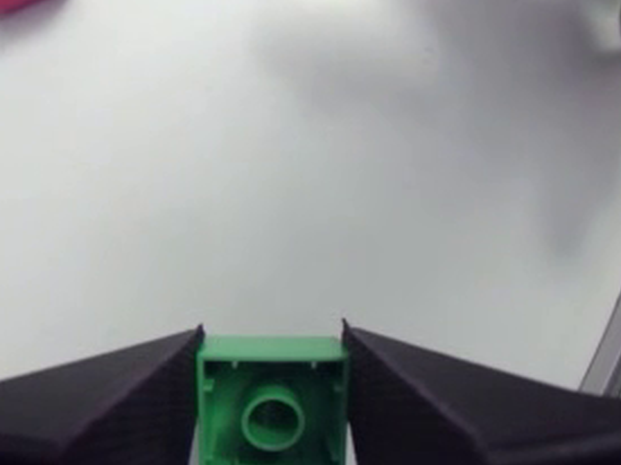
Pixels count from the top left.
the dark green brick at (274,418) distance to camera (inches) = 4.1
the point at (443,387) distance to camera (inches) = 2.5
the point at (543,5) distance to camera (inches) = 7.7
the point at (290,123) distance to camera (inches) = 6.4
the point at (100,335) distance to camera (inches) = 5.7
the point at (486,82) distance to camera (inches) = 7.2
